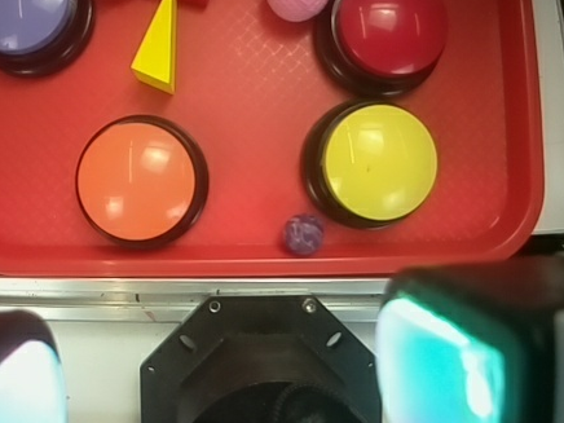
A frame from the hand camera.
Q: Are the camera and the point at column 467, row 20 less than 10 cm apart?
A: no
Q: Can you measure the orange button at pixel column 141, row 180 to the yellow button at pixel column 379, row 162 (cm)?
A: 14.7 cm
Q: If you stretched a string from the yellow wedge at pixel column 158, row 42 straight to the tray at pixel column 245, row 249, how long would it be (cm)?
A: 14.5 cm
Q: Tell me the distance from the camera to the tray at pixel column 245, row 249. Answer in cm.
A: 28.9 cm
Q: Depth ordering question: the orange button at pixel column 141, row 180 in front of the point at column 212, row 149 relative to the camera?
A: yes
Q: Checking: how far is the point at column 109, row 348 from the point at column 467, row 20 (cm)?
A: 34.6 cm
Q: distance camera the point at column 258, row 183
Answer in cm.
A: 29.1 cm
